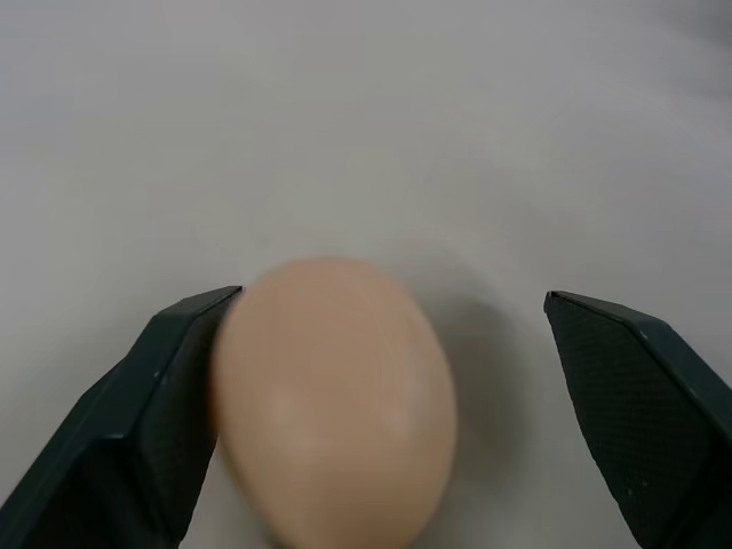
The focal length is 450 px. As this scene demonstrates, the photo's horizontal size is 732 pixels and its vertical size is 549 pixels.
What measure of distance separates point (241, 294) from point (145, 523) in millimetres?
42

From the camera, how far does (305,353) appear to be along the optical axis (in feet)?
0.234

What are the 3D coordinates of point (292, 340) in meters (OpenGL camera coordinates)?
(-0.011, -0.010, -0.072)

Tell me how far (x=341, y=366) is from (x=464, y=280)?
0.166 ft

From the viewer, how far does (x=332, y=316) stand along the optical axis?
76 mm

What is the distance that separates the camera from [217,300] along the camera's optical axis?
0.083 metres

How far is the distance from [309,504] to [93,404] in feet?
0.109

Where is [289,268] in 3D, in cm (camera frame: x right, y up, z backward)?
(-1.3, 0.1, -8.7)

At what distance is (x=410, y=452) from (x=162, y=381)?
0.038 metres

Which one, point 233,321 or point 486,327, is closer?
point 233,321

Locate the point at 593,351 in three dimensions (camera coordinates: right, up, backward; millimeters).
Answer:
(42, -14, -80)

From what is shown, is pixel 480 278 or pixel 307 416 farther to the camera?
pixel 480 278

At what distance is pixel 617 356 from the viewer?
0.072 m

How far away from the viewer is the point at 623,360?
0.070 m

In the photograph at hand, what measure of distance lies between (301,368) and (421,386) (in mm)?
19

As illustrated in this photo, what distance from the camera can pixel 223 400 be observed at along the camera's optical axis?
0.239 ft

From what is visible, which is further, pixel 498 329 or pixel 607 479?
pixel 498 329

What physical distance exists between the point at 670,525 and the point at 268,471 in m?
0.058

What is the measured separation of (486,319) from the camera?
0.344 feet

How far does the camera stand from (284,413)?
0.067 metres

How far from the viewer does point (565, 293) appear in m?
0.093
